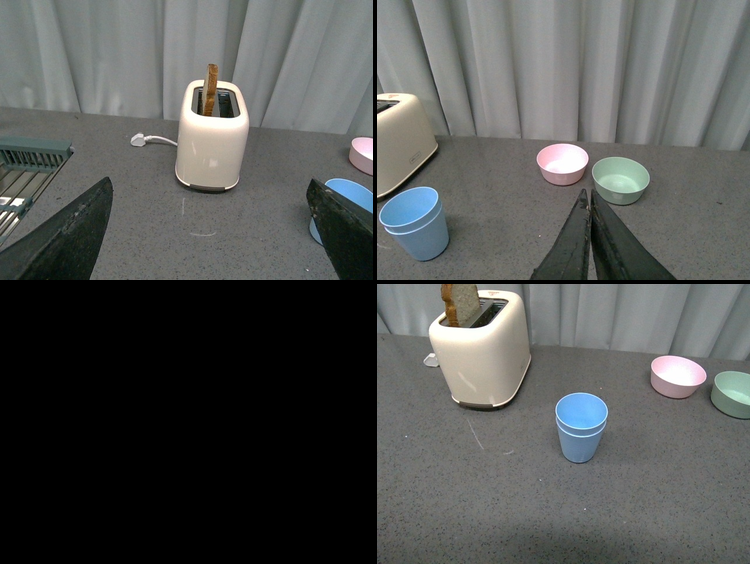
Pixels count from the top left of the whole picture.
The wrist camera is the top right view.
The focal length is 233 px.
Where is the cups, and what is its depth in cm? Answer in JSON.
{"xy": [415, 229], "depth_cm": 32.1}
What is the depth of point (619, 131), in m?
0.705
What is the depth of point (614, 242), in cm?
6.9
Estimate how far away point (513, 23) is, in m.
0.554
